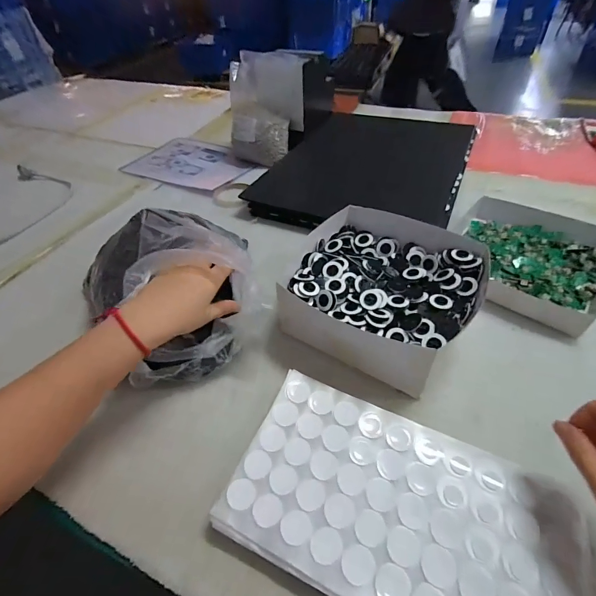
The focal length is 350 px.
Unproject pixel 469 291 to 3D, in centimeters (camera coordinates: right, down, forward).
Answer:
(21.8, -0.8, 44.3)

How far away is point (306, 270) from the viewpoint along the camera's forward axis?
48.0cm

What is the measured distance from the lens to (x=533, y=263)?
1.705 ft

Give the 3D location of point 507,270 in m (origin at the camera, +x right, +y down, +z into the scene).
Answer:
(0.309, -0.041, 0.516)

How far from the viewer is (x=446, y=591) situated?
273 millimetres

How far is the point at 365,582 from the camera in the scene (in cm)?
28.0

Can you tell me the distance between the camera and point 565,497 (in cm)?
31.1

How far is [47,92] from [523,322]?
1.949 meters

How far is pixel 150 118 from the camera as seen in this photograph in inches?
43.63

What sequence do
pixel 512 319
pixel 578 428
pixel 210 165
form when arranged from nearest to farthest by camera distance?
pixel 578 428 → pixel 512 319 → pixel 210 165

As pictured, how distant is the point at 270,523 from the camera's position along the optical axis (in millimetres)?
310

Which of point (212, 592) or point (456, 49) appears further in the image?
point (456, 49)

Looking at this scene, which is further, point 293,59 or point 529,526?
point 293,59

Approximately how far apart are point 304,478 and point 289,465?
0.019m

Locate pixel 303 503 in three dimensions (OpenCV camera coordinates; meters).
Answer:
(0.005, 0.187, 0.319)

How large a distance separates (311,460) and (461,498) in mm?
138

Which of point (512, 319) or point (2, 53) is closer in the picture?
point (512, 319)

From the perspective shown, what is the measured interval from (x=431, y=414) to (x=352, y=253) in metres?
0.243

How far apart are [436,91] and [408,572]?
2300 mm

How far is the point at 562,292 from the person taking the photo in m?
0.481

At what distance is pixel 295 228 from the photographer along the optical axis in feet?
2.169

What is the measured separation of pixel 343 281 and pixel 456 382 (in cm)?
18.4

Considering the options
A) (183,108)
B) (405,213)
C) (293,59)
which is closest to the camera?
(405,213)
